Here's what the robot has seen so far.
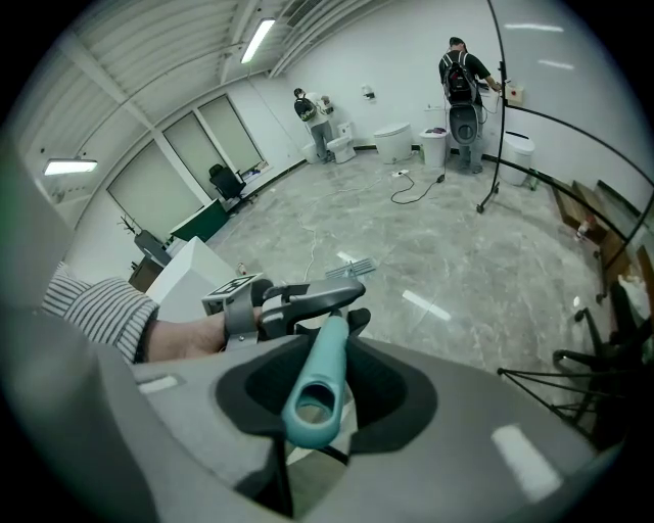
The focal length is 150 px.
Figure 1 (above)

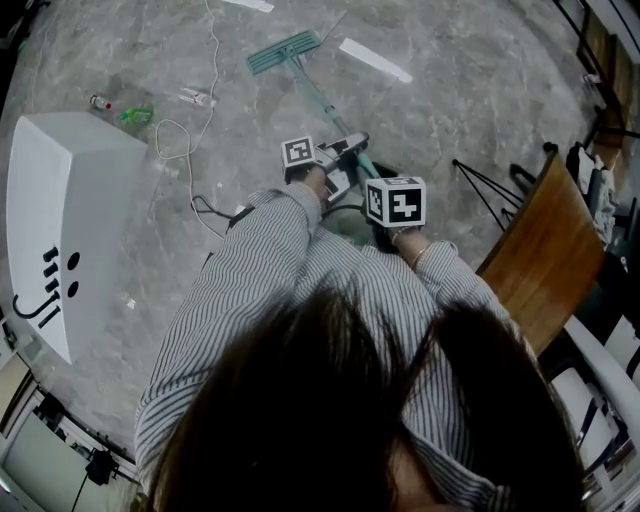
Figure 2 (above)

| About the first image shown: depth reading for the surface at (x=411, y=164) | 5.9 feet |
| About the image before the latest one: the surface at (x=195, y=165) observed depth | 8.3 feet |
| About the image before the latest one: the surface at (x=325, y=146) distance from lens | 9.3 feet |
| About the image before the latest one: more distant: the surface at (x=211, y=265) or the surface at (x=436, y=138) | The surface at (x=436, y=138) |
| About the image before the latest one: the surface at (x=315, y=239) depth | 4.6 feet |
